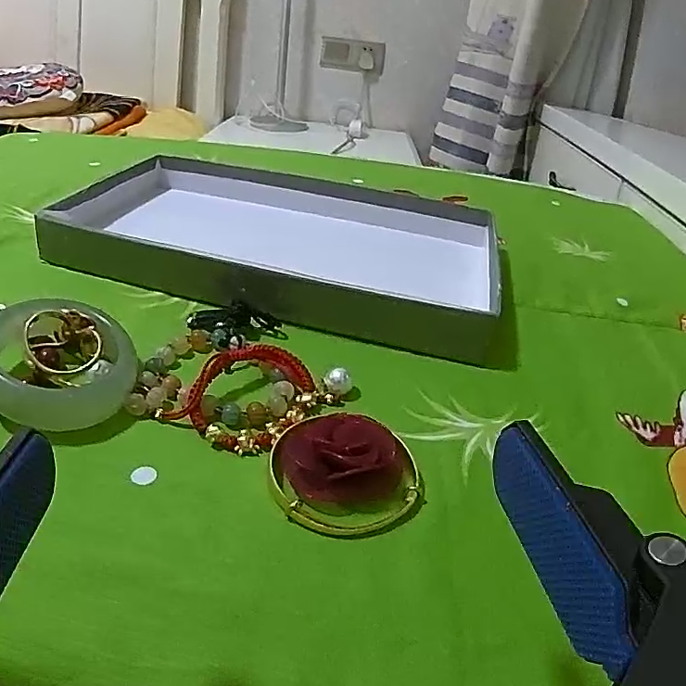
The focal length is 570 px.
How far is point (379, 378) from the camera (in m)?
0.284
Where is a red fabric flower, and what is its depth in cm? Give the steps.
Pixel: (336, 459)
Edges: (279, 458), (402, 458)
Span in pixels = 402 - 279 = 123 px
Actual span ≈ 4.8 cm
Distance = focal length * actual span / span in pixels = 570 * 4.8 / 123 = 22.2 cm
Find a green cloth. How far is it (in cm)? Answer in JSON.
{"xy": [167, 622], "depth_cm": 15.8}
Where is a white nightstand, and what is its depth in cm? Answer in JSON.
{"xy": [383, 145], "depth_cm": 139.1}
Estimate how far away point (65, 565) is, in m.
0.173
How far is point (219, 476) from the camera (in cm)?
22.0
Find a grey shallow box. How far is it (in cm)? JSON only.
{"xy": [357, 262], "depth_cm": 39.5}
